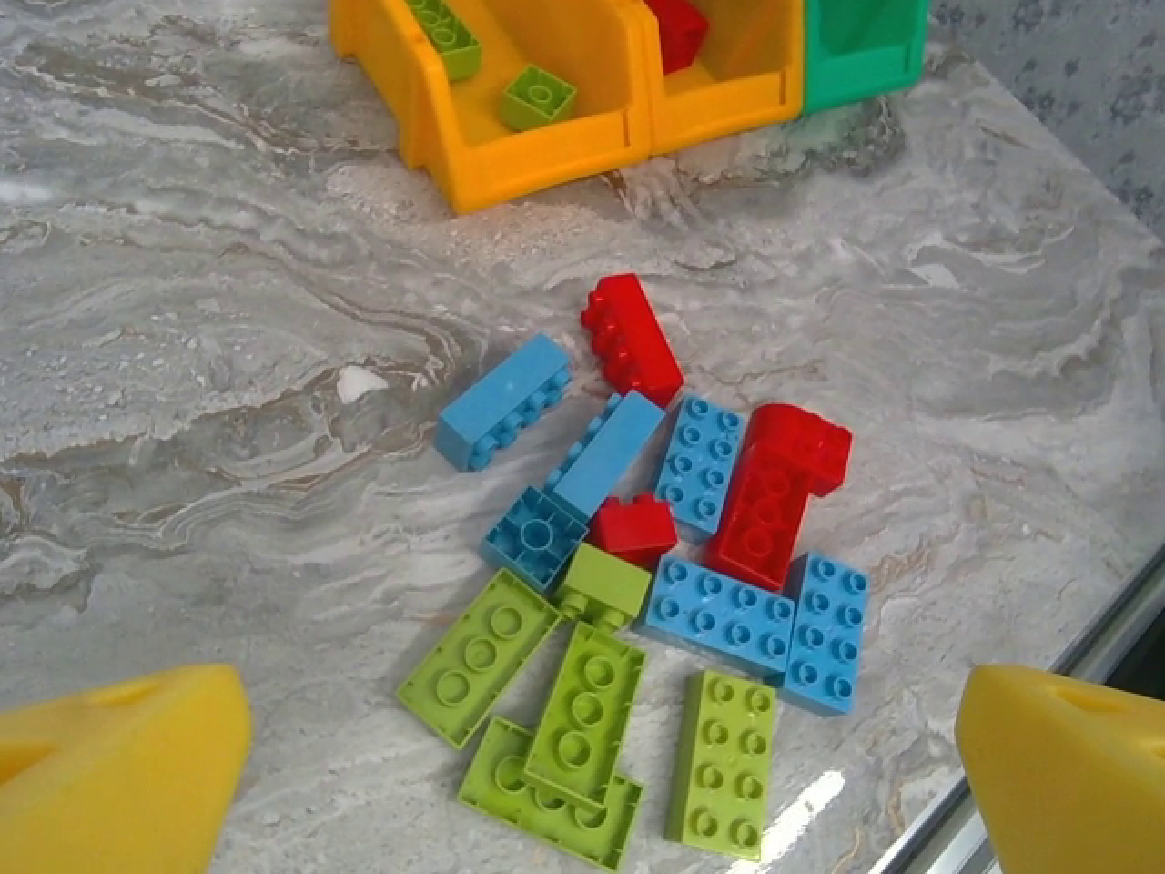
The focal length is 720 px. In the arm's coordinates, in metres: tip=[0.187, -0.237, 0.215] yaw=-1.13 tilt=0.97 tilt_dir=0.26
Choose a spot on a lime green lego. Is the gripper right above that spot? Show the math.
Lime green lego: pixel (466, 672)
Going straight down, the gripper lands at: (462, 782)
Error right in the picture ≈ -0.003 m
Error up in the picture ≈ 0.038 m
Picture right, in the arm's axes = (cos(yaw), sin(yaw)) = (cos(-1.13), sin(-1.13)) = (0.427, -0.904)
Picture up, in the arm's axes = (-sin(yaw), cos(yaw)) = (0.904, 0.427)
Move = error right * picture right + error up * picture up = -0.003 * (0.427, -0.904) + 0.038 * (0.904, 0.427) = (0.033, 0.019) m
Target = tip + move = (0.187, -0.237) + (0.033, 0.019) = (0.220, -0.218) m
Length of the move = sqrt(0.033^2 + 0.019^2) = 0.038 m
Lined up (within 0.02 m)? 0.038 >= 0.02, so no
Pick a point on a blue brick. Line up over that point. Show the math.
Blue brick: pixel (523, 386)
Going straight down, the gripper lands at: (462, 782)
Error right in the picture ≈ 0.009 m
Error up in the picture ≈ 0.153 m
Picture right, in the arm's axes = (cos(yaw), sin(yaw)) = (cos(-1.13), sin(-1.13)) = (0.427, -0.904)
Picture up, in the arm's axes = (-sin(yaw), cos(yaw)) = (0.904, 0.427)
Move = error right * picture right + error up * picture up = 0.009 * (0.427, -0.904) + 0.153 * (0.904, 0.427) = (0.142, 0.057) m
Target = tip + move = (0.187, -0.237) + (0.142, 0.057) = (0.329, -0.180) m
Length of the move = sqrt(0.142^2 + 0.057^2) = 0.153 m
Lined up before moving (within 0.02 m)? 0.153 >= 0.02, so no
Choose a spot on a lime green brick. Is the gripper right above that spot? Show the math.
Lime green brick: pixel (730, 711)
Going straight down, the gripper lands at: (462, 782)
Error right in the picture ≈ 0.101 m
Error up in the picture ≈ 0.027 m
Picture right, in the arm's axes = (cos(yaw), sin(yaw)) = (cos(-1.13), sin(-1.13)) = (0.427, -0.904)
Picture up, in the arm's axes = (-sin(yaw), cos(yaw)) = (0.904, 0.427)
Move = error right * picture right + error up * picture up = 0.101 * (0.427, -0.904) + 0.027 * (0.904, 0.427) = (0.068, -0.080) m
Target = tip + move = (0.187, -0.237) + (0.068, -0.080) = (0.255, -0.317) m
Length of the move = sqrt(0.068^2 + (-0.080)^2) = 0.105 m
Lined up (within 0.02 m)? 0.105 >= 0.02, so no
